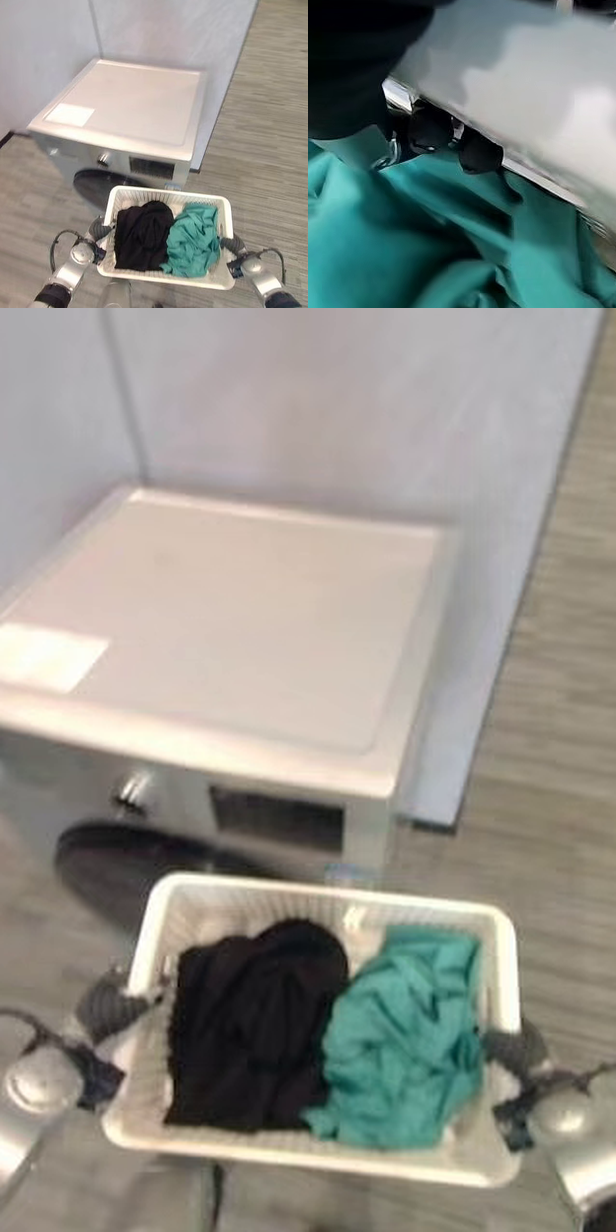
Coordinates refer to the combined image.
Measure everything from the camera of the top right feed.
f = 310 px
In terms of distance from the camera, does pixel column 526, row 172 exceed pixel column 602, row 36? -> yes
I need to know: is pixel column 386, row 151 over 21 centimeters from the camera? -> no
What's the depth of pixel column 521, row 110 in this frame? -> 6.5 centimeters
